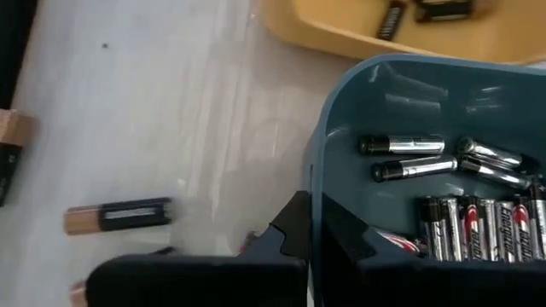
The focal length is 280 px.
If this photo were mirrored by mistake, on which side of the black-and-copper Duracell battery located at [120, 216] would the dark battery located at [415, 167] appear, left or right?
left
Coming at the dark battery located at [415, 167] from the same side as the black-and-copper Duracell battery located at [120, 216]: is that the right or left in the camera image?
left
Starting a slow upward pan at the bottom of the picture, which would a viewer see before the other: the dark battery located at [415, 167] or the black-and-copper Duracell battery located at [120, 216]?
the black-and-copper Duracell battery
